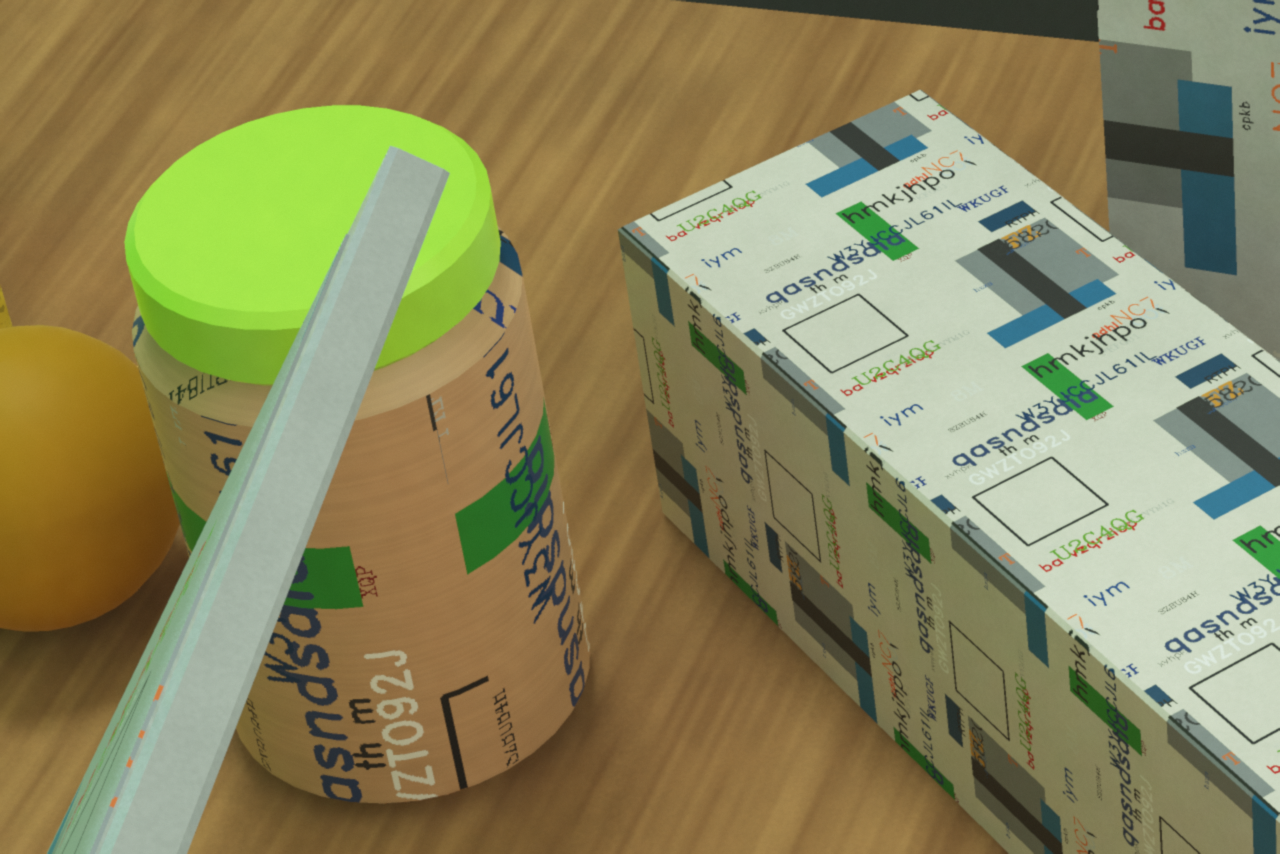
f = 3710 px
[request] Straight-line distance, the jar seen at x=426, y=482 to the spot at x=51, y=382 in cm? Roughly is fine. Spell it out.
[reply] Ten centimetres.
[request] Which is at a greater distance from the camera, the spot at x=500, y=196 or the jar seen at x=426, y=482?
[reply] The spot at x=500, y=196.
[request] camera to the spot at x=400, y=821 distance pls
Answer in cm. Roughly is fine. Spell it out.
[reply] Sixty-five centimetres.
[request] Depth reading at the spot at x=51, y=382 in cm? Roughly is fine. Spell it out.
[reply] Sixty-seven centimetres.
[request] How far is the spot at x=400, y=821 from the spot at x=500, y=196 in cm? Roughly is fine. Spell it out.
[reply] Eighteen centimetres.
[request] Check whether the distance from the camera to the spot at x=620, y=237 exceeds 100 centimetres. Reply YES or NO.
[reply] NO.
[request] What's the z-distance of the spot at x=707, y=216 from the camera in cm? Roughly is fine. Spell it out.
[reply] Sixty-six centimetres.
